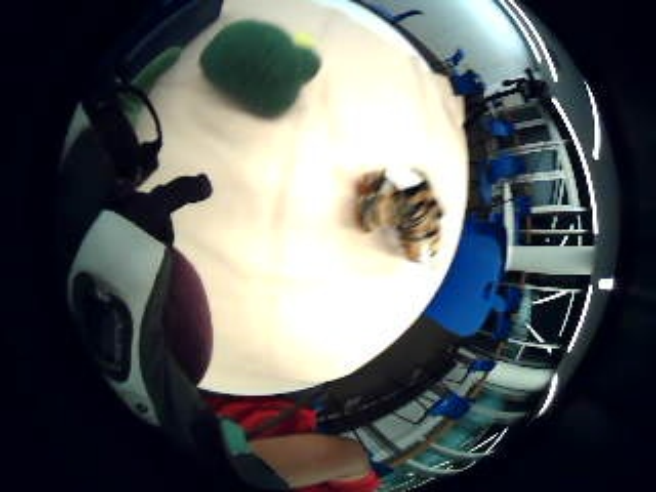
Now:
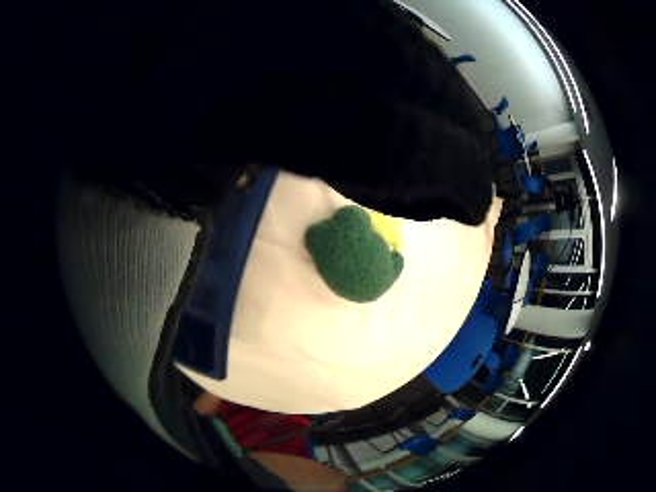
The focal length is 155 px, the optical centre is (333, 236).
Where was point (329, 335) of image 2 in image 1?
[248, 196]
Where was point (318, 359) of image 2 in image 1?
[240, 250]
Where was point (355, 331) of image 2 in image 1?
[295, 193]
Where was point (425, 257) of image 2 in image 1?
[379, 115]
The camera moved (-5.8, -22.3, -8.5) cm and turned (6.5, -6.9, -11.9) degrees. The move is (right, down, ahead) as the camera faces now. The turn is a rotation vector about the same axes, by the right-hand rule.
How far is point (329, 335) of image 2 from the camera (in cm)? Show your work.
In image 1: (248, 196)
Lens distortion: too large to triangulate
Estimated depth: about 25.3 cm
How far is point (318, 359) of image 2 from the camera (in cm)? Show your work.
In image 1: (240, 250)
Lens distortion: too large to triangulate
Estimated depth: about 24.6 cm
